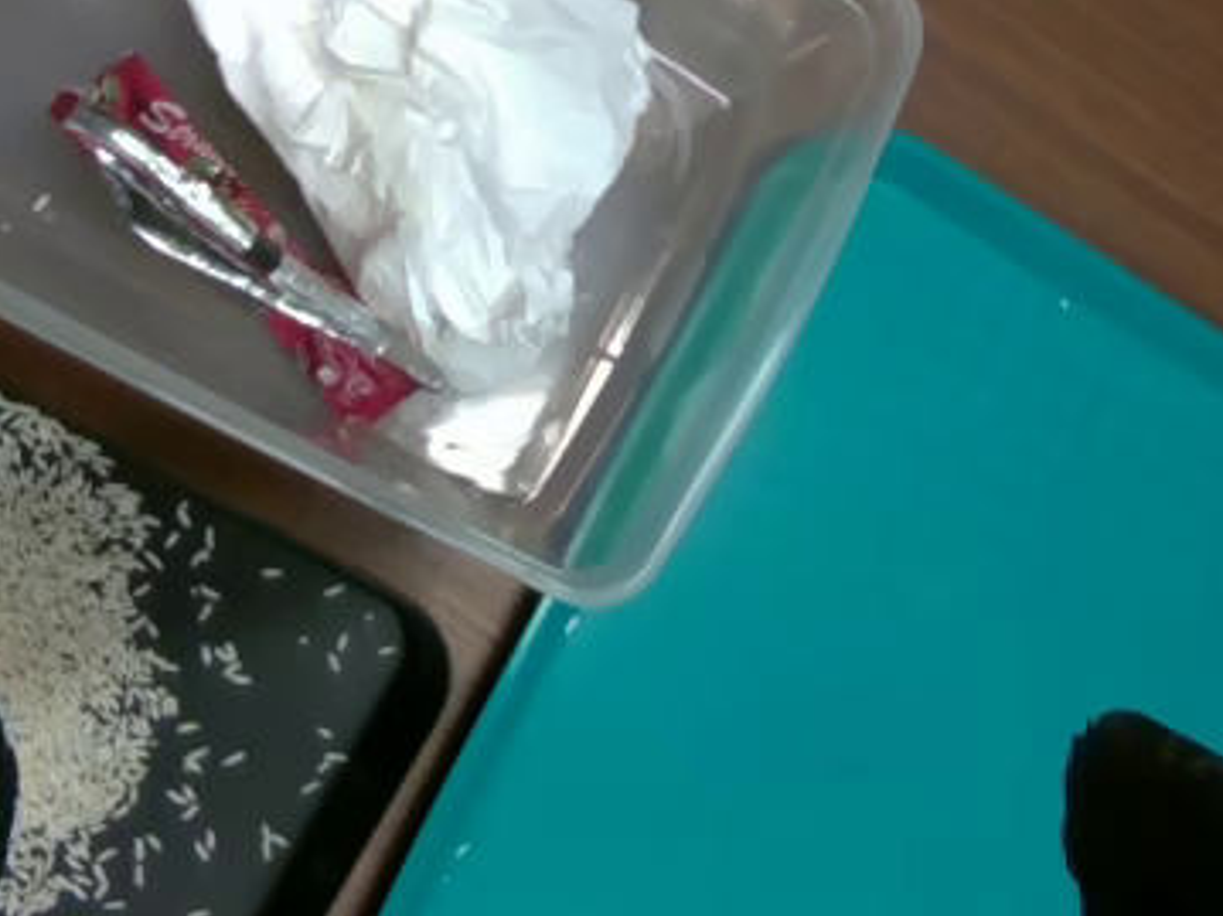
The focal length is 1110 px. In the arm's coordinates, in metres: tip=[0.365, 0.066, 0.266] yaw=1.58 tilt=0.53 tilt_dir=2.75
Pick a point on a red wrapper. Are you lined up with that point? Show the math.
Red wrapper: pixel (362, 383)
Going straight down, the gripper lands at: (383, 526)
Error right in the picture ≈ -0.001 m
Error up in the picture ≈ 0.033 m
Picture right, in the arm's axes = (cos(yaw), sin(yaw)) = (cos(1.58), sin(1.58)) = (-0.009, 1.000)
Picture up, in the arm's axes = (-sin(yaw), cos(yaw)) = (-1.000, -0.009)
Move = error right × picture right + error up × picture up = -0.001 × (-0.009, 1.000) + 0.033 × (-1.000, -0.009) = (-0.033, -0.001) m
Goal = tip + move = (0.365, 0.066) + (-0.033, -0.001) = (0.332, 0.065) m
Length of the move = √((-0.033)² + (-0.001)²) = 0.033 m
Lined up (within 0.02 m)? 0.033 ≥ 0.02, so no
